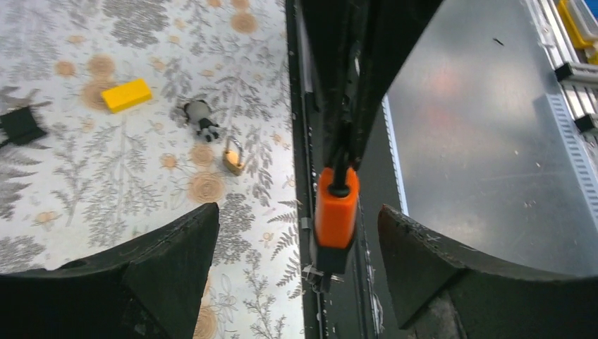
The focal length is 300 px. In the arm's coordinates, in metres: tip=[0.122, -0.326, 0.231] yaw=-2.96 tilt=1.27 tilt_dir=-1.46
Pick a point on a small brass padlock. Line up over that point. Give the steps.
Small brass padlock: at (231, 157)
Spot straight below the gripper: (256, 260)
Gap right in the image ≈ -0.038 m
Gap up in the image ≈ 0.112 m
Image right, in the arm's axes = (cos(yaw), sin(yaw)) = (cos(-2.96), sin(-2.96)) = (-0.984, -0.181)
Image up, in the arm's axes = (-sin(yaw), cos(yaw)) = (0.181, -0.984)
Move = gap right × image right + gap up × image up = -0.038 × (-0.984, -0.181) + 0.112 × (0.181, -0.984) = (0.058, -0.103) m
Target = tip + move = (0.122, -0.326) + (0.058, -0.103) = (0.180, -0.429) m
Distance to move = √(0.058² + (-0.103)²) = 0.118 m
Lined up to begin with (within 0.02 m)? 0.118 ≥ 0.02, so no
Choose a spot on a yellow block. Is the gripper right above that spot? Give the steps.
Yellow block: at (131, 93)
Spot straight below the gripper: (256, 260)
Gap right in the image ≈ -0.163 m
Gap up in the image ≈ 0.186 m
Image right, in the arm's axes = (cos(yaw), sin(yaw)) = (cos(-2.96), sin(-2.96)) = (-0.984, -0.181)
Image up, in the arm's axes = (-sin(yaw), cos(yaw)) = (0.181, -0.984)
Move = gap right × image right + gap up × image up = -0.163 × (-0.984, -0.181) + 0.186 × (0.181, -0.984) = (0.194, -0.154) m
Target = tip + move = (0.122, -0.326) + (0.194, -0.154) = (0.316, -0.480) m
Distance to move = √(0.194² + (-0.154)²) = 0.248 m
Lined up (within 0.02 m)? 0.248 ≥ 0.02, so no
